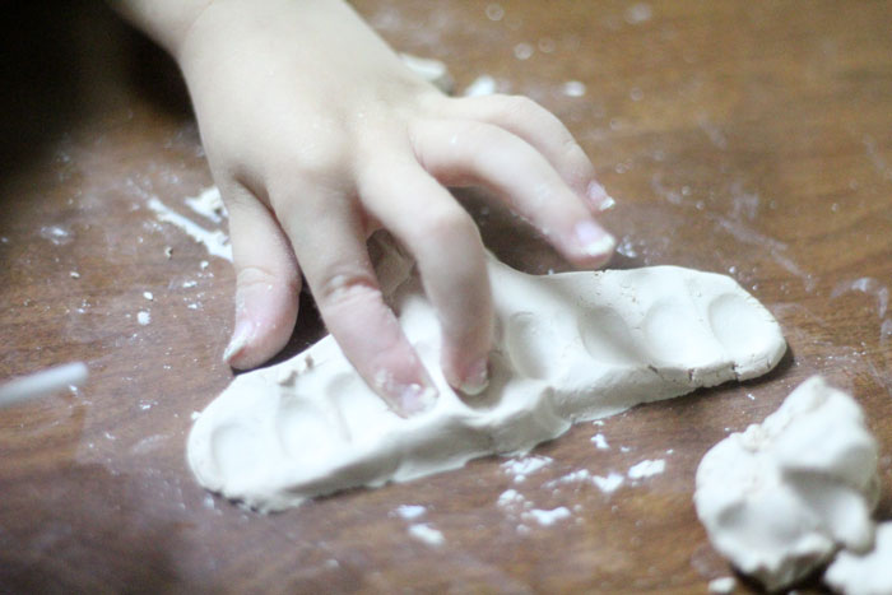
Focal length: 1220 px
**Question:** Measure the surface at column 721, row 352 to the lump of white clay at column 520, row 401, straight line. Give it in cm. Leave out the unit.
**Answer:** 4.6

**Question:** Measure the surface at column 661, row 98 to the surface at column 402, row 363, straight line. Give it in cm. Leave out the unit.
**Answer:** 12.8

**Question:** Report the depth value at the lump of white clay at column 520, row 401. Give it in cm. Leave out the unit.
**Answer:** 24.0

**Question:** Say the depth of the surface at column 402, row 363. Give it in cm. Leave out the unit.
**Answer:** 24.0

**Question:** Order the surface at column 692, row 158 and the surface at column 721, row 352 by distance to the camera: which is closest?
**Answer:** surface at column 721, row 352

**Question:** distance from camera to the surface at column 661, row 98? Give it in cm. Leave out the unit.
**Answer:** 32.7

